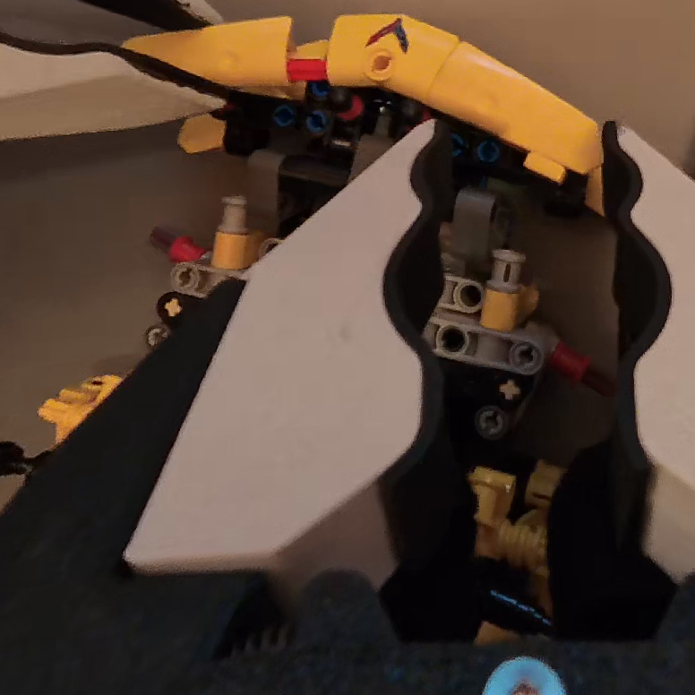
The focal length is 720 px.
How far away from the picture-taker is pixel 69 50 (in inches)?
5.33

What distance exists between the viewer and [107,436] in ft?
0.280

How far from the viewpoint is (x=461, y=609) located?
157 mm

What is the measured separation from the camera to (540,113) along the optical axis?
130 millimetres

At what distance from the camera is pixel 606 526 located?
0.153 m

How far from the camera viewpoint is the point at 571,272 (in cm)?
16.4
